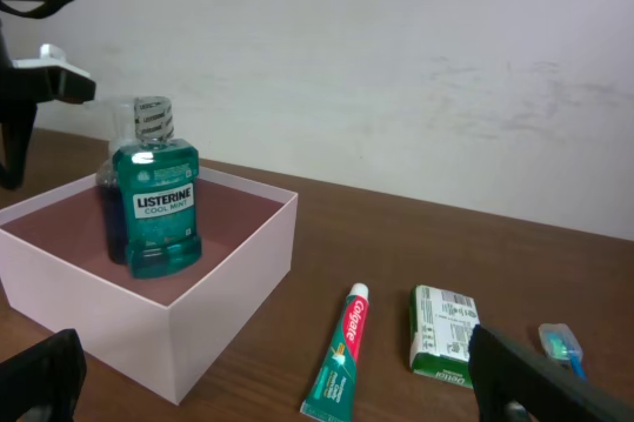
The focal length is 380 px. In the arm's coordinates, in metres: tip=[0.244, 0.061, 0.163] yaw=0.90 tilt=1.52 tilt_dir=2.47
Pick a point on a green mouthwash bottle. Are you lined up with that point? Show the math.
Green mouthwash bottle: pixel (157, 165)
Spot straight below the gripper: below the picture
Gap right in the picture ≈ -0.094 m
Gap up in the picture ≈ 0.246 m
Picture right, in the arm's axes = (cos(yaw), sin(yaw)) = (cos(0.90), sin(0.90)) = (0.622, 0.783)
Picture up, in the arm's axes = (-sin(yaw), cos(yaw)) = (-0.783, 0.622)
Move = gap right * picture right + gap up * picture up = -0.094 * (0.622, 0.783) + 0.246 * (-0.783, 0.622) = (-0.251, 0.079) m
Goal = tip + move = (0.244, 0.061) + (-0.251, 0.079) = (-0.007, 0.140) m
Length of the move = sqrt((-0.251)^2 + 0.079^2) = 0.263 m
Lined up (within 0.02 m)? 0.263 >= 0.02, so no
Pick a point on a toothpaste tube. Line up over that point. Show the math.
Toothpaste tube: pixel (329, 403)
Spot straight below the gripper: below the picture
Gap right in the picture ≈ 0.054 m
Gap up in the picture ≈ 0.104 m
Picture right, in the arm's axes = (cos(yaw), sin(yaw)) = (cos(0.90), sin(0.90)) = (0.622, 0.783)
Picture up, in the arm's axes = (-sin(yaw), cos(yaw)) = (-0.783, 0.622)
Move = gap right * picture right + gap up * picture up = 0.054 * (0.622, 0.783) + 0.104 * (-0.783, 0.622) = (-0.048, 0.107) m
Goal = tip + move = (0.244, 0.061) + (-0.048, 0.107) = (0.196, 0.168) m
Length of the move = sqrt((-0.048)^2 + 0.107^2) = 0.117 m
Lined up before moving (within 0.02 m)? 0.117 >= 0.02, so no
